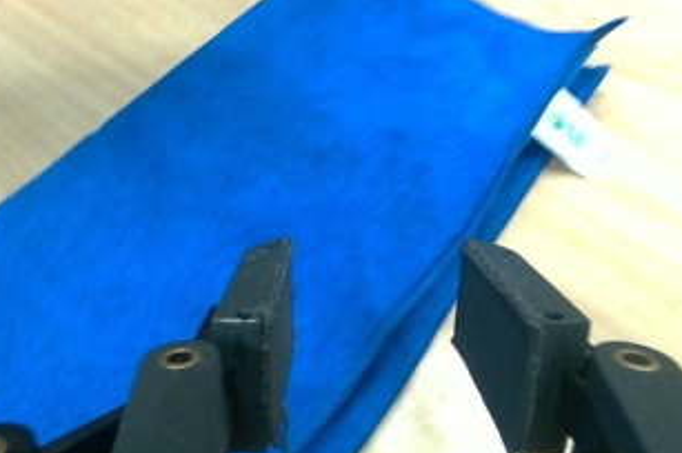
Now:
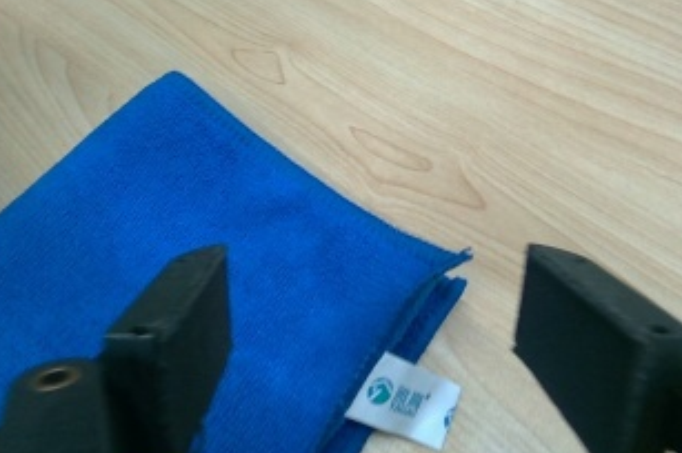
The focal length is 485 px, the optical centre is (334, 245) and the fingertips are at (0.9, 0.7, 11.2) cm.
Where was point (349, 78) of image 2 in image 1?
out of view
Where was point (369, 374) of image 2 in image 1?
[549, 106]
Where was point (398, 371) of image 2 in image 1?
[570, 109]
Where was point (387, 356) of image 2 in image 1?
[562, 92]
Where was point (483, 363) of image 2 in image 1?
[625, 128]
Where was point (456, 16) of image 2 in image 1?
out of view
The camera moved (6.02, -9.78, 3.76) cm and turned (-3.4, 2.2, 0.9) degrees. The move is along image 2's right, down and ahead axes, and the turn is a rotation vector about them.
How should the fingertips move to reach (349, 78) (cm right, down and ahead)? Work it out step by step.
Same point in image 1: out of view, so can't triangulate
Depth by eye ≈ 20.8 cm
Right of the camera = (x − centre x) × depth ÷ focal length = (349 − 334) × 20.8 ÷ 485 = 0.6 cm
Down from the camera = (y − centre y) × depth ÷ focal length = (78 − 245) × 20.8 ÷ 485 = -7.2 cm
From the fingertips = (right, down, depth) − fingertips = (0.6, -7.2, 20.8) − (0.9, 0.7, 11.2) = (-0.3, -7.9, 9.6) cm
Between the fingers? no
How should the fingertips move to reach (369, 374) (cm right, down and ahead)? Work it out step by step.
Same point in image 1: (549, 106)
Lens distortion: small
Corrected for the turn = (549, 106) rotated by (3.4, -2.2, -0.9) degrees = (528, 74)
Parallax in y = 74 − 374 = -300 px
Pixels from centre = 74 − 245 = -171 px
Depth = (focal length × move down − pixels from centre × move ahead) ÷ parallax = (485 × (-9.78) − (-171) × 3.76) ÷ (-300) = (-4743.3 − (-642.96)) ÷ (-300) = -4100.34 ÷ (-300) = 13.7 cm
Right of the camera = (x − centre x) × depth ÷ focal length = (369 − 334) × 13.7 ÷ 485 = 1.0 cm
Down from the camera = (y − centre y) × depth ÷ focal length = (374 − 245) × 13.7 ÷ 485 = 3.6 cm
From the fingertips = (right, down, depth) − fingertips = (1.0, 3.6, 13.7) − (0.9, 0.7, 11.2) = (0.1, 2.9, 2.5) cm
Between the fingers? no
